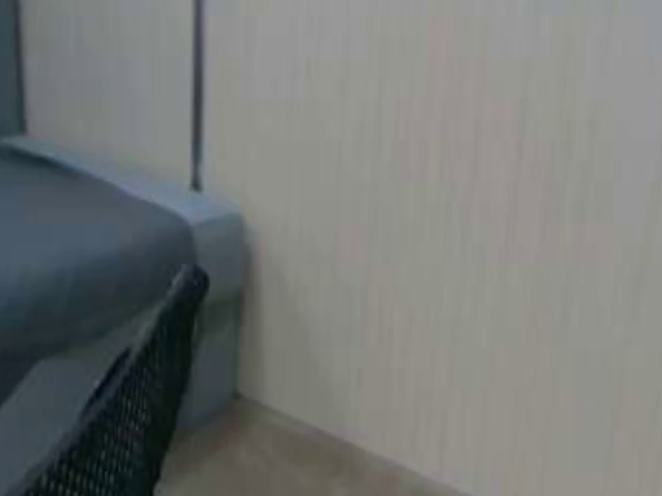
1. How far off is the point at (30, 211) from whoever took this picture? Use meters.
0.961
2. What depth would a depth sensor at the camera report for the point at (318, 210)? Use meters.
1.090
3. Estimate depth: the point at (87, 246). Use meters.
0.875
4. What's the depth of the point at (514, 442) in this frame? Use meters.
0.957
